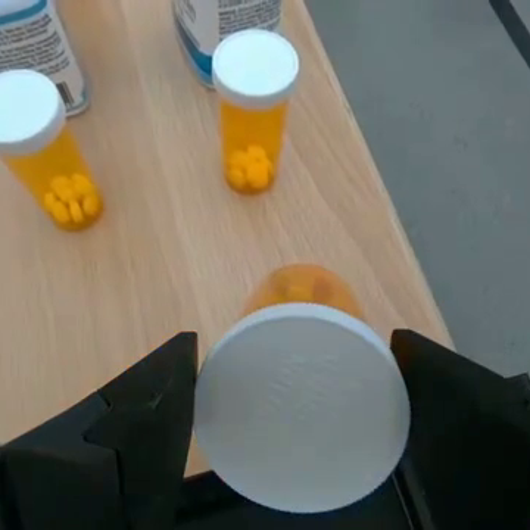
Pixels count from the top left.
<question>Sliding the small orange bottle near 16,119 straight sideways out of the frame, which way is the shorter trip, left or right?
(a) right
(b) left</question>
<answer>b</answer>
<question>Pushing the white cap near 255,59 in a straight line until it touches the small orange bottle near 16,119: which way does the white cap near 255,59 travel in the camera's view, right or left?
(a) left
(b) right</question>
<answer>a</answer>
